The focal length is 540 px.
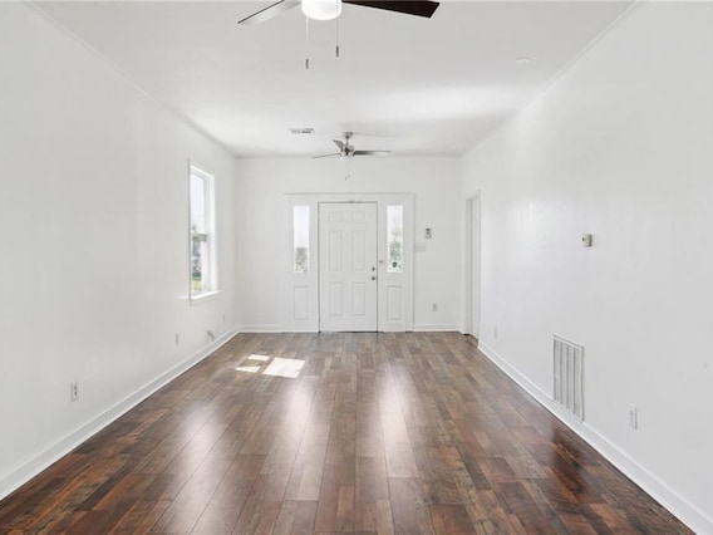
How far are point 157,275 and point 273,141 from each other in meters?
2.59

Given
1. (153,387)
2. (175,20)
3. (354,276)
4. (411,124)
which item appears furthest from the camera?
(354,276)

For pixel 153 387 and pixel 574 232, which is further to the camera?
pixel 153 387

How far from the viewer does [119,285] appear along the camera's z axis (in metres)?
4.14

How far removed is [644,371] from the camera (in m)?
2.90

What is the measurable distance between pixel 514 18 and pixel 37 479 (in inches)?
148

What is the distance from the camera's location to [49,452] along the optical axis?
3.15 metres

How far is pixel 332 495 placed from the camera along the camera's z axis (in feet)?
9.00

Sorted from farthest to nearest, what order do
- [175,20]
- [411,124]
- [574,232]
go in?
[411,124] → [574,232] → [175,20]

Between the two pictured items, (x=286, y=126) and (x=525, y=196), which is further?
(x=286, y=126)

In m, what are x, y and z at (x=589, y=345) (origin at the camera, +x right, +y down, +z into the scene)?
(1.56, 0.52, 3.59)

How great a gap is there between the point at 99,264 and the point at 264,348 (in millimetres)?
3306

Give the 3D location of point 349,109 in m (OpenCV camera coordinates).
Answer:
(-0.07, -1.53, 5.21)

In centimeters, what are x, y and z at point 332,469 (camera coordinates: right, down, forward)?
(-14, 115, 308)

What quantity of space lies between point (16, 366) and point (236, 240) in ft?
17.4

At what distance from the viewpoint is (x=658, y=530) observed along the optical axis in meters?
2.40

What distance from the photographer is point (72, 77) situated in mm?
3455

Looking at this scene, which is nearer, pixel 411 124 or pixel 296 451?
pixel 296 451

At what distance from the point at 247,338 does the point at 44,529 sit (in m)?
5.20

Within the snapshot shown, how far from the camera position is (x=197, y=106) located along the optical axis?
16.6 ft

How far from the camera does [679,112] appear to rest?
2590 millimetres

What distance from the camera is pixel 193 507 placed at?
2.62 meters

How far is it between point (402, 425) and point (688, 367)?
192 cm
